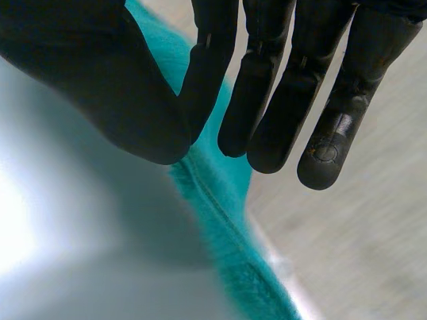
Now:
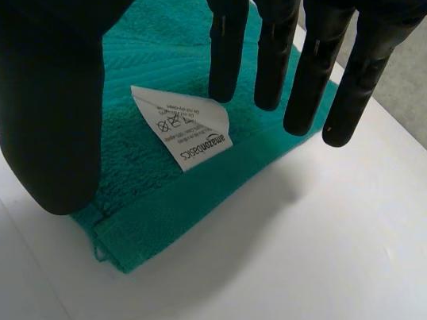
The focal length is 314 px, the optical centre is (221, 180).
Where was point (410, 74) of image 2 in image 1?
[306, 249]
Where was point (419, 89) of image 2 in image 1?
[312, 263]
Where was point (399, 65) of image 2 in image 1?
[299, 240]
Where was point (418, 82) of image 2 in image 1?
[312, 258]
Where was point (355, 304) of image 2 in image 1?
out of view
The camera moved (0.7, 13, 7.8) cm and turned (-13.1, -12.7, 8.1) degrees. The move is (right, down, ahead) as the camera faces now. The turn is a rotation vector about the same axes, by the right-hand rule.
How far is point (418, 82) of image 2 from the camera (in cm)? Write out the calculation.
Match in image 1: (312, 258)
Lens distortion: small
With the camera's turn undone = (312, 258) rotated by (13.1, 12.7, -8.1) degrees = (396, 169)
Disparity in y = 169 - 82 = 87 px
Pixels from centre = 169 - 180 = -11 px
Depth = (focal length * move down - pixels from centre * move ahead) / disparity = (314 * 13 - (-11) * 7.8) / 87 = (4082 - (-85.8)) / 87 = 4167.8 / 87 = 47.9 cm
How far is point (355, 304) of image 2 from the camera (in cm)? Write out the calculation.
Match in image 1: out of view, so can't triangulate
Depth ≈ 16.1 cm
